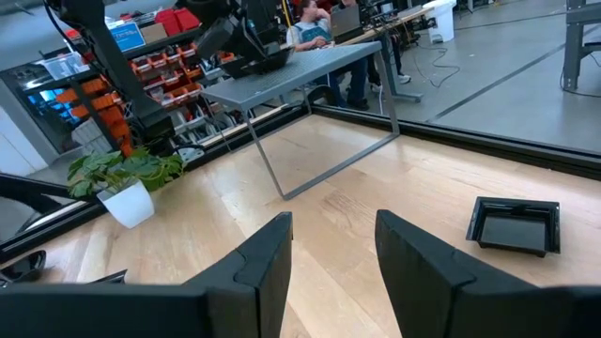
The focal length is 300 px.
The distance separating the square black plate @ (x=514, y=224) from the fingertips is 23.9 cm.
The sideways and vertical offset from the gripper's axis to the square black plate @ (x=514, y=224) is 17.7 cm right and 8.3 cm down.
